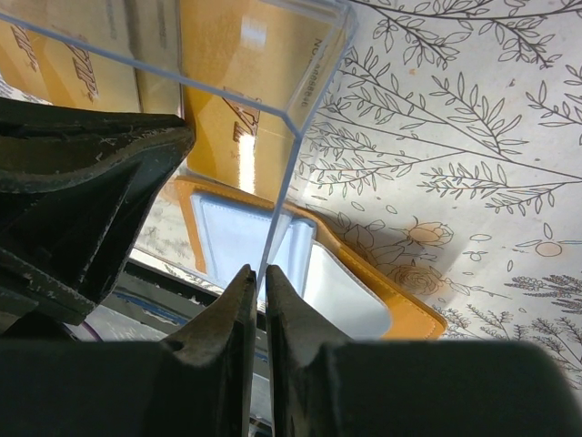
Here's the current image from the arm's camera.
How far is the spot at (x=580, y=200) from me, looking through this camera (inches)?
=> Approximately 5.8 inches
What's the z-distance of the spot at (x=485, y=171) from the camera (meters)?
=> Approximately 0.153 meters
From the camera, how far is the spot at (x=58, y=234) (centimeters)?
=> Approximately 11.6 centimeters
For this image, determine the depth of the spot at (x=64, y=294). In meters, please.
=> Approximately 0.110 meters
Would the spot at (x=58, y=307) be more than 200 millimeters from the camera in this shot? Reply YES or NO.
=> NO
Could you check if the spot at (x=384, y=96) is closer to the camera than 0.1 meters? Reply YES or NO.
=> NO
